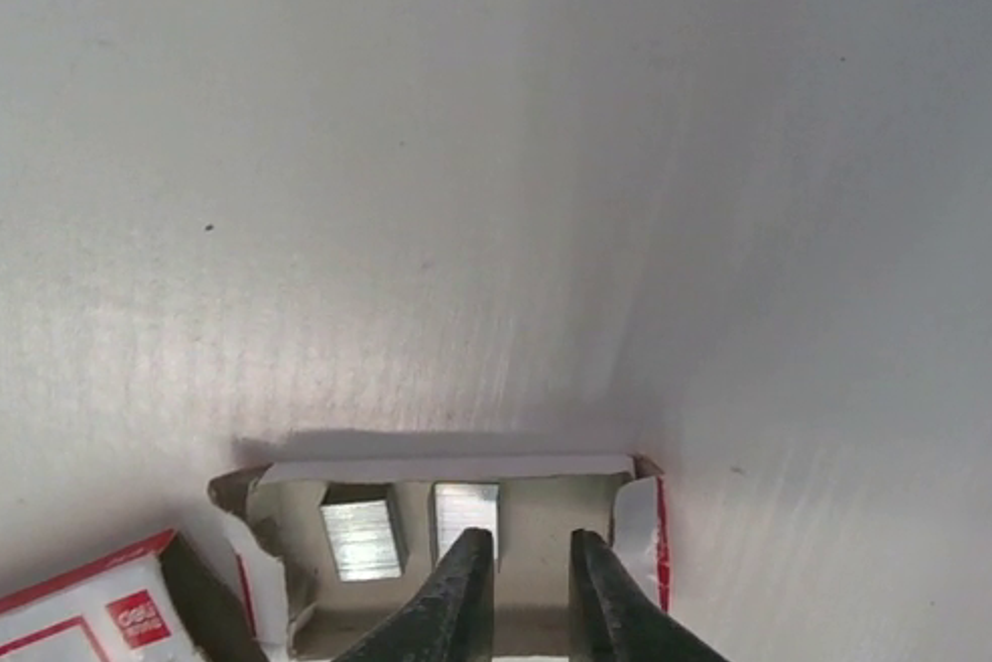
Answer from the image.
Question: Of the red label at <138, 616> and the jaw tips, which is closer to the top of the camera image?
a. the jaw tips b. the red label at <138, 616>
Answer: a

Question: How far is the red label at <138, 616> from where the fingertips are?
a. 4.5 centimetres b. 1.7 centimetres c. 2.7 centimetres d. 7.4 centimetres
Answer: d

